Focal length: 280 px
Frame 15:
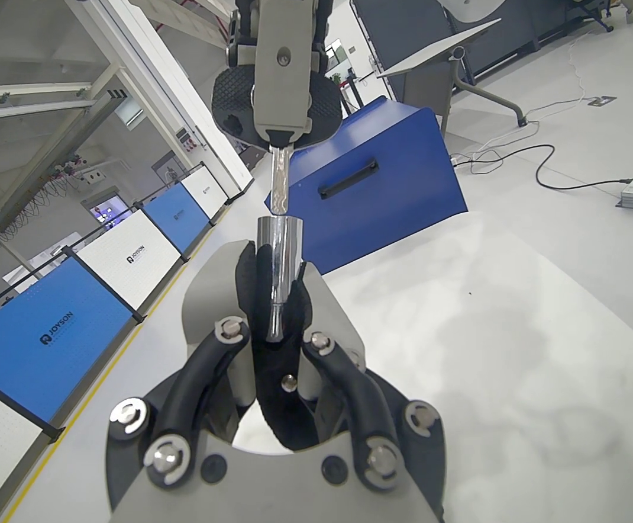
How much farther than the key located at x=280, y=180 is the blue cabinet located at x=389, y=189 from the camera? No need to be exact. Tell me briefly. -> 0.54 m, approximately.
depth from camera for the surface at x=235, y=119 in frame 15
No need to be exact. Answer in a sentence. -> The camera is 0.12 m from the surface at x=235, y=119 in frame 15.
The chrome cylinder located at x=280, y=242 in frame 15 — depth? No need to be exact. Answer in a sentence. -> The chrome cylinder located at x=280, y=242 in frame 15 sits about 0.11 m away.
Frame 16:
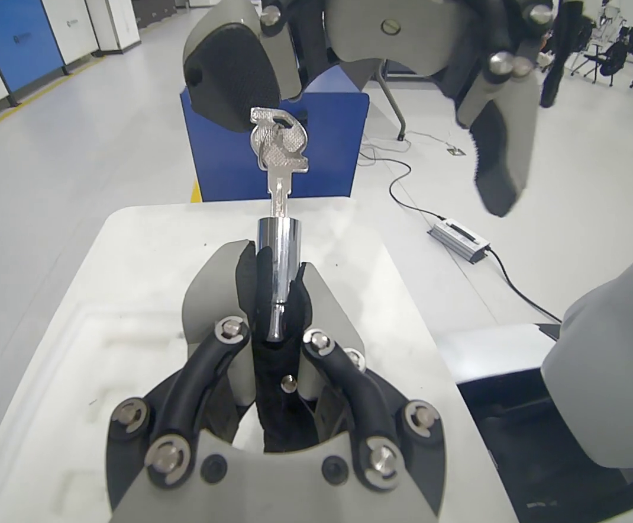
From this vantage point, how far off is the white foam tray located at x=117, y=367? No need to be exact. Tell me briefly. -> 0.33 m or so.
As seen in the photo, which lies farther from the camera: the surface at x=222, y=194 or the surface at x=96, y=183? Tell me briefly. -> Farther: the surface at x=96, y=183
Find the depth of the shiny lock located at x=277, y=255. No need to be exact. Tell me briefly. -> 0.11 m or so.
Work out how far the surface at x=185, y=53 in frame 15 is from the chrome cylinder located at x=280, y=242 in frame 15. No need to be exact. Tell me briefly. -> 7.71 m
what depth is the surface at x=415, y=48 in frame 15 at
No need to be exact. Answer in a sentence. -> The depth is 3.57 m.
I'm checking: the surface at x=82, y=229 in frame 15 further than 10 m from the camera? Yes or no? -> No
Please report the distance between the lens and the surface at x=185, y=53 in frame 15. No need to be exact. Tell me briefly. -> Maybe 5.72 m.
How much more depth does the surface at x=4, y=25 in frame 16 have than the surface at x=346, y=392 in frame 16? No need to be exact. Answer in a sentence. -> The gap is 2.38 m.
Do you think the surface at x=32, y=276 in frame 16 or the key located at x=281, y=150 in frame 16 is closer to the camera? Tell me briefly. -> Should be the key located at x=281, y=150 in frame 16.
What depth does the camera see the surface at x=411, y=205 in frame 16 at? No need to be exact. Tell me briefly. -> About 1.85 m from the camera.
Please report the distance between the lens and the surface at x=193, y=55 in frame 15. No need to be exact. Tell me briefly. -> Close to 5.85 m.
